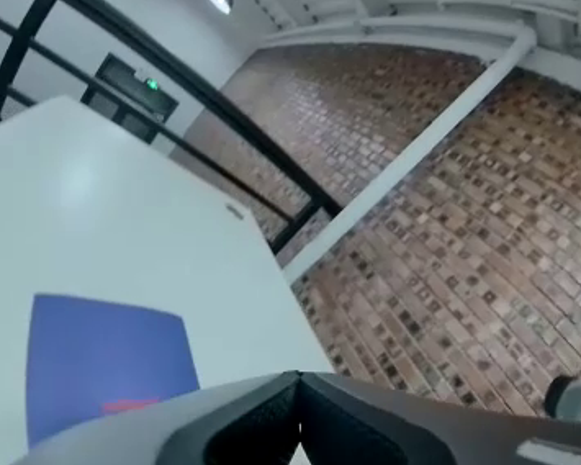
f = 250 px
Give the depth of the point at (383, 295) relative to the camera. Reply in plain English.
In camera coordinates, the point at (383, 295) has a depth of 107.1 cm.
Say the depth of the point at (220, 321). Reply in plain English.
The point at (220, 321) lies at roughly 33.2 cm from the camera.
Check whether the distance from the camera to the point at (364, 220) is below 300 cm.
Yes.
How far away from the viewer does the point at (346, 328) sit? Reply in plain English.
The distance from the camera to the point at (346, 328) is 112.4 cm.
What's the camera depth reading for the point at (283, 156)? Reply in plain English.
Seen from the camera, the point at (283, 156) lies at a depth of 107.6 cm.
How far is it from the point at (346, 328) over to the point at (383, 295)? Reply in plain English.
Measured in 3D, the distance from the point at (346, 328) to the point at (383, 295) is 24.4 cm.
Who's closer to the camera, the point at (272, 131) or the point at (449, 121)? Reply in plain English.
Between the point at (272, 131) and the point at (449, 121), the lens is nearest to the point at (449, 121).
